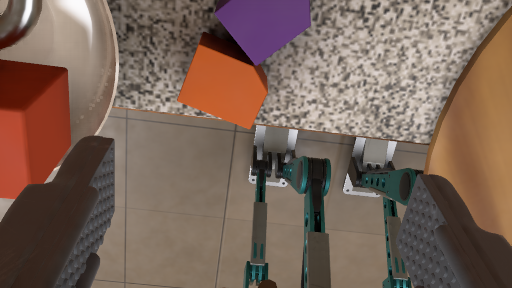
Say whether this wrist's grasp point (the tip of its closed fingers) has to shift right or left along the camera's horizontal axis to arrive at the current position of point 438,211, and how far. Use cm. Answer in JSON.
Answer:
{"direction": "right", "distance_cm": 4.9}

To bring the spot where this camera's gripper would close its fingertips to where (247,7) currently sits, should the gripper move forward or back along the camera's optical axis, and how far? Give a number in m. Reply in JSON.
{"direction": "forward", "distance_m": 0.117}

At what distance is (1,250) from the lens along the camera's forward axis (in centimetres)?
9.8

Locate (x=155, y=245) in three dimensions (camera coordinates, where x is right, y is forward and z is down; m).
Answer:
(-0.318, 1.530, 0.321)

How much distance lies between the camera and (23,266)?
0.096 metres

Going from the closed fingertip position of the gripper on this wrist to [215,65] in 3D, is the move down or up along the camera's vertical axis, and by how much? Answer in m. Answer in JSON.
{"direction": "up", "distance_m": 0.063}

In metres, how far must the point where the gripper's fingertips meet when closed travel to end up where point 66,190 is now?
0.062

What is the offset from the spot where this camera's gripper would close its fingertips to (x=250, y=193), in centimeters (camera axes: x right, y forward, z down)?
(-1.9, 128.4, 13.2)

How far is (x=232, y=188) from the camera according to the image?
1.433 m

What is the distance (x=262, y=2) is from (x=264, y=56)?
0.031 metres

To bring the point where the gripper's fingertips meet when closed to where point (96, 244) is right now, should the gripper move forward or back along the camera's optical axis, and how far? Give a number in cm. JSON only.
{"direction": "back", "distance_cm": 1.9}

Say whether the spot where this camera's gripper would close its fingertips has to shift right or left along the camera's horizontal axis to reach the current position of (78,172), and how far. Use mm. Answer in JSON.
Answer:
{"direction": "left", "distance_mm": 49}

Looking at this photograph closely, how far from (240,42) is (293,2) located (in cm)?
3.8

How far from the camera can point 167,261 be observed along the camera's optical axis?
1.561 m

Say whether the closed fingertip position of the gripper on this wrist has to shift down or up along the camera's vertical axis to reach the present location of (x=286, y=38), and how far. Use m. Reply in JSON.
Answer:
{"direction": "up", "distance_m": 0.077}

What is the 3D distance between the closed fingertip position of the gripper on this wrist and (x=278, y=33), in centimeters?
14.8

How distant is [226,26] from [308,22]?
47 millimetres

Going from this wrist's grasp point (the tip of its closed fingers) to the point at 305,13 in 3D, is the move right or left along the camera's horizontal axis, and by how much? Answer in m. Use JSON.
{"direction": "right", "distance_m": 0.026}

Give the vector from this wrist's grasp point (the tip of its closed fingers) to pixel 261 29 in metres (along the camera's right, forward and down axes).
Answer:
(0.001, 0.123, -0.082)

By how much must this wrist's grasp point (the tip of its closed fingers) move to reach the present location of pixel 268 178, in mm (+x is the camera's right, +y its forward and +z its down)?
(33, 1224, 83)
